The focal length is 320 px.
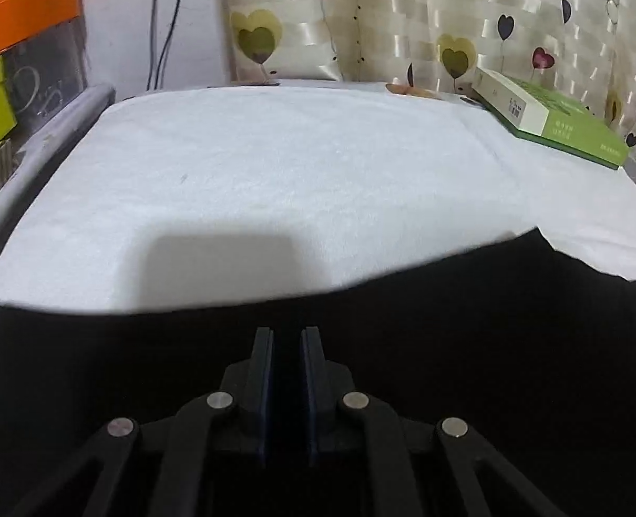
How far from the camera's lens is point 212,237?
0.172 metres

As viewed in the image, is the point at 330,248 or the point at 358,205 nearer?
the point at 330,248

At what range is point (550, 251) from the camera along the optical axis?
0.160 m

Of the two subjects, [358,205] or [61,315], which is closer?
[61,315]

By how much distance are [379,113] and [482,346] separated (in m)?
0.246

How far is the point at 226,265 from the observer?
16.0 centimetres

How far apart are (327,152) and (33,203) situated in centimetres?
24.2

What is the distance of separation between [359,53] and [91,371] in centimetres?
46.1

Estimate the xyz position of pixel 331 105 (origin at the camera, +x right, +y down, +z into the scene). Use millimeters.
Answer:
(17, -152, 298)

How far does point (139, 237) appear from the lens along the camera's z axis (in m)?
0.167

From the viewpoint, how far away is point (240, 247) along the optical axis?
0.169 meters

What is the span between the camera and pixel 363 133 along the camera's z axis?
262 mm

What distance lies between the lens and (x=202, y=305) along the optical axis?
14.4cm

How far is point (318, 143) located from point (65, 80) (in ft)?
1.418

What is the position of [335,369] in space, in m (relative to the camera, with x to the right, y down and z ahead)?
(0.006, 0.034, 0.094)

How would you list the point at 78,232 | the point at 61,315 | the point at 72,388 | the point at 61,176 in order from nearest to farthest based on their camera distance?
the point at 72,388 → the point at 61,315 → the point at 78,232 → the point at 61,176

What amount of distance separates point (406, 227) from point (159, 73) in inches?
18.59

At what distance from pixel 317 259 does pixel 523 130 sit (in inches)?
12.41

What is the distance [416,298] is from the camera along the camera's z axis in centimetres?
14.1

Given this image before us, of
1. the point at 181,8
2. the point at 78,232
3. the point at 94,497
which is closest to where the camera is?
the point at 94,497

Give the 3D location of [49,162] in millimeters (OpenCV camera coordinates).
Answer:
(-321, -117, 278)

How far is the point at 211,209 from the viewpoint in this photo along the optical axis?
186 mm

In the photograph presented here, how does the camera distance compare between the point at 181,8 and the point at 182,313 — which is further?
the point at 181,8
